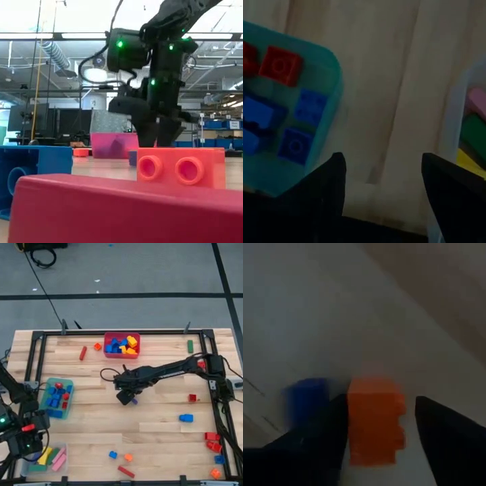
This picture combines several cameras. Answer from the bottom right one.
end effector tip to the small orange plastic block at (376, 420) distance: 2.6 centimeters
